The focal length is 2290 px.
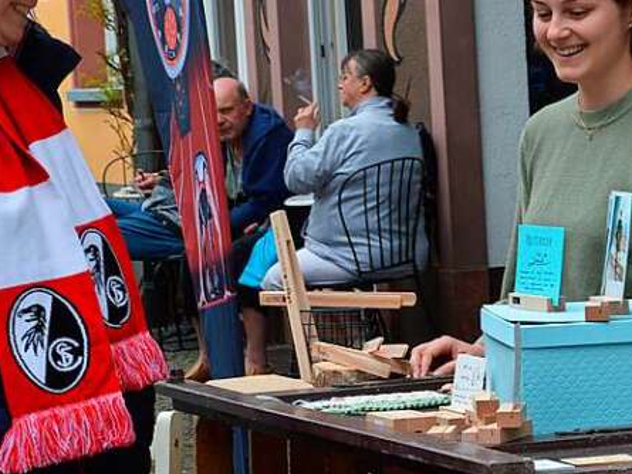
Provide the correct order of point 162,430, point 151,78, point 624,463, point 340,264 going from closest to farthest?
1. point 624,463
2. point 162,430
3. point 151,78
4. point 340,264

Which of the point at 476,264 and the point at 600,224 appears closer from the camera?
the point at 600,224

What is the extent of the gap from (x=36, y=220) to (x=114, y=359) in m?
0.28

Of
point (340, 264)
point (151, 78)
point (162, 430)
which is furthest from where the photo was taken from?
point (340, 264)

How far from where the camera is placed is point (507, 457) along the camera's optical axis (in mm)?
3381

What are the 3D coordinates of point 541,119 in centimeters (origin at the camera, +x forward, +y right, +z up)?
(423, 41, 21)

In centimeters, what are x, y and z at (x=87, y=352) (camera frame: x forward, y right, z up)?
(358, -36, -18)

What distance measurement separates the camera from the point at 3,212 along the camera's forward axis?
348 centimetres

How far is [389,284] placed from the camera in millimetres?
10312

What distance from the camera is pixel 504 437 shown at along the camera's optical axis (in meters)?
3.55

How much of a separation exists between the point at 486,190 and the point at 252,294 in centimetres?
119

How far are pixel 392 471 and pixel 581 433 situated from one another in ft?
1.81

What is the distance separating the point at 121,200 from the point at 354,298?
17.9 feet

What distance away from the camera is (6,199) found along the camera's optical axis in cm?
349

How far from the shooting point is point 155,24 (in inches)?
216

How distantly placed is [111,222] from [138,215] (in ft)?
20.2

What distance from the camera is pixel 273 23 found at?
1238 centimetres

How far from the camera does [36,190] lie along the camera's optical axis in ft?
11.7

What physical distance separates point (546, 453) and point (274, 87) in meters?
9.08

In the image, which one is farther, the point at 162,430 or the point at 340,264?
the point at 340,264

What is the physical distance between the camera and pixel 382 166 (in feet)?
33.4

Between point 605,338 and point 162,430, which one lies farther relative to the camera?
point 162,430

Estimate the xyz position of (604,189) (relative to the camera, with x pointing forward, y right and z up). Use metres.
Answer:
(3.94, 0.49, 0.08)
